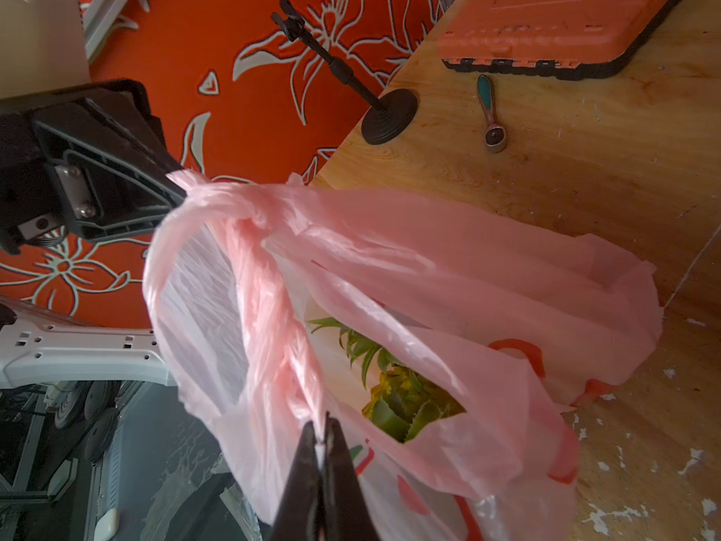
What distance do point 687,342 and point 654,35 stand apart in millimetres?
340

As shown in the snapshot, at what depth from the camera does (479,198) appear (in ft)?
1.425

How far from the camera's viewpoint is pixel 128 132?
14.1cm

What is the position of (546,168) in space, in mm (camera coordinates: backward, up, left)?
(-402, 115, -220)

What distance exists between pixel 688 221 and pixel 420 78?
46.9 centimetres

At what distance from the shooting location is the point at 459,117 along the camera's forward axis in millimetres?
516

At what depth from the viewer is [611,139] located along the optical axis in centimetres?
37.7

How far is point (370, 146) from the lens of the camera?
2.017 ft

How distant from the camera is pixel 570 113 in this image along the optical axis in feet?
1.362

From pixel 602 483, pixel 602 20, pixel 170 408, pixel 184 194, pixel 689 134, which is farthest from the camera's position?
pixel 170 408

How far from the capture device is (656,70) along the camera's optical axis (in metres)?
0.382

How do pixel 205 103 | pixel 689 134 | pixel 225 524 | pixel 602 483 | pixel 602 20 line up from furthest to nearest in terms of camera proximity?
pixel 205 103 → pixel 225 524 → pixel 602 20 → pixel 689 134 → pixel 602 483

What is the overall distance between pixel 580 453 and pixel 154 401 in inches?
30.33

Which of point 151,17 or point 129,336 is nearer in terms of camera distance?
point 129,336

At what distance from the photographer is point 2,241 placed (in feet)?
0.442

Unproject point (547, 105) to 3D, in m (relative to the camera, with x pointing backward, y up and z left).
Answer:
(-0.437, 0.203, -0.242)

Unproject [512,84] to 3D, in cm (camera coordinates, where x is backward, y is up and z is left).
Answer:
(-48.3, 25.7, -22.1)

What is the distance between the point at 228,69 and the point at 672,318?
0.675 meters

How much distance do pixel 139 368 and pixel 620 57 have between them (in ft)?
2.164

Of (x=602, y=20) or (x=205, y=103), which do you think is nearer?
(x=602, y=20)

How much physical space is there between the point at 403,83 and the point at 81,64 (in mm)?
610

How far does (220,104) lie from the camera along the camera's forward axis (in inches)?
22.03

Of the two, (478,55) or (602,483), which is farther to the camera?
(478,55)
